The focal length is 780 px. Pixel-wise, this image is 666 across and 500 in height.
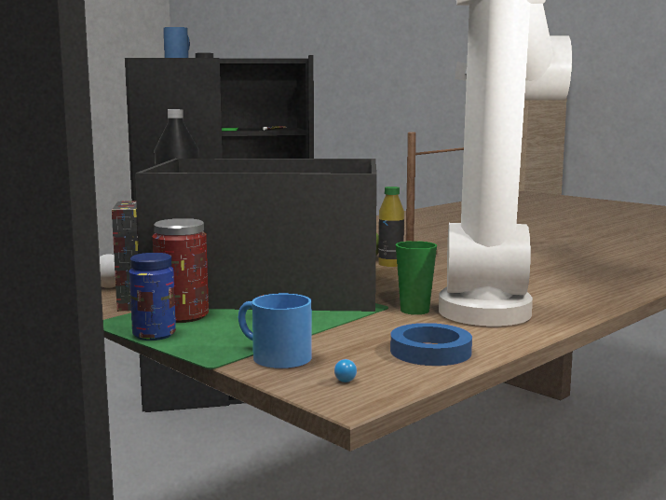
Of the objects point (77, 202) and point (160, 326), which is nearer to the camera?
point (77, 202)

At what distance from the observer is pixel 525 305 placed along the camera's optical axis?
1.188m

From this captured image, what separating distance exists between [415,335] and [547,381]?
5.844 ft

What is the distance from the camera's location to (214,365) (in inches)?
39.75

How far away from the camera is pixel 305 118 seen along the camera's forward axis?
2.524 m

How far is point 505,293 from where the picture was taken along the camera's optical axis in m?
1.200

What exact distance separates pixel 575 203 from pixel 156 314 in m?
1.660

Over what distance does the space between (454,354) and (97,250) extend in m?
0.565

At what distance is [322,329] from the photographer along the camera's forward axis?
1.158 metres

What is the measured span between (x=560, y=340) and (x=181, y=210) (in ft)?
1.989

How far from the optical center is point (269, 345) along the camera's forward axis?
997mm

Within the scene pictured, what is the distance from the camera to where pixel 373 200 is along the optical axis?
1.215 m

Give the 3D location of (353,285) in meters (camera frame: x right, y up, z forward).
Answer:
(0.033, -0.057, 1.245)

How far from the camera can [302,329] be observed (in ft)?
3.286

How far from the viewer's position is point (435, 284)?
143.4 centimetres

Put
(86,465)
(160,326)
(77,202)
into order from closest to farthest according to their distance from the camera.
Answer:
(77,202)
(86,465)
(160,326)

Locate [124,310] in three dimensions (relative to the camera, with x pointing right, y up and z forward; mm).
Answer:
(-337, -97, 1258)

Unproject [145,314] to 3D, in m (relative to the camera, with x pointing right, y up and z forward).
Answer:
(-0.263, -0.091, 1.093)

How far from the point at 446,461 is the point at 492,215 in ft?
4.264

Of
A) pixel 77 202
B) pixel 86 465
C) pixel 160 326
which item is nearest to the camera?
pixel 77 202

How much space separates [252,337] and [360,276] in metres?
0.271
